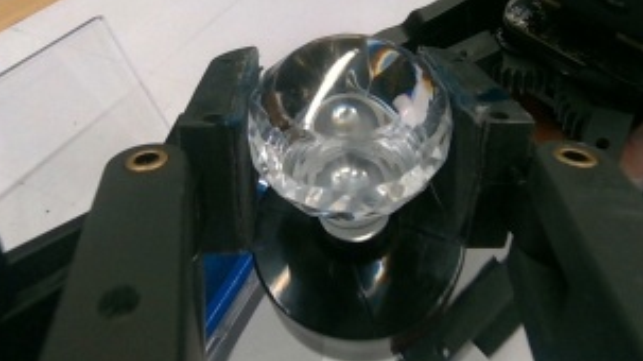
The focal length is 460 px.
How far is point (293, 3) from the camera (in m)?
0.43
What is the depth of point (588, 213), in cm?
6.2
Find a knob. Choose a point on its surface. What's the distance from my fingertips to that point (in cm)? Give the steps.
Where the fingertips would meet: pixel (335, 97), depth ≈ 10.8 cm
Knob: pixel (349, 130), depth ≈ 8.0 cm
Forward = object depth - fingertip depth = 8.0 - 10.8 = -2.8 cm
Right of the fingertips ≈ 0.1 cm
Down from the fingertips ≈ 0.7 cm
Distance = sqrt(forward^2 + right^2 + down^2) = sqrt((-2.8)^2 + 0.1^2 + 0.7^2) = 2.9 cm
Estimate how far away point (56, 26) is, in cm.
39.4
